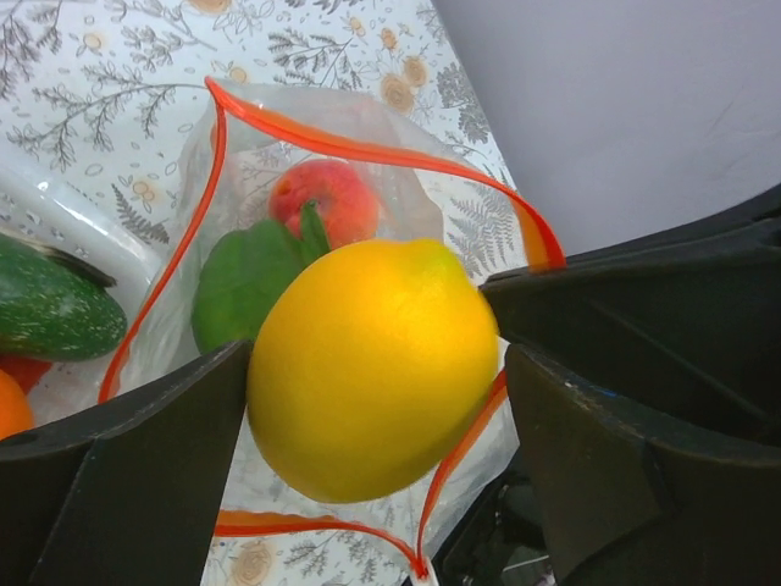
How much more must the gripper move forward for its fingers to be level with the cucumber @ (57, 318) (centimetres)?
Roughly 2.7 centimetres.
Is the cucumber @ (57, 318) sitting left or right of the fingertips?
Left.
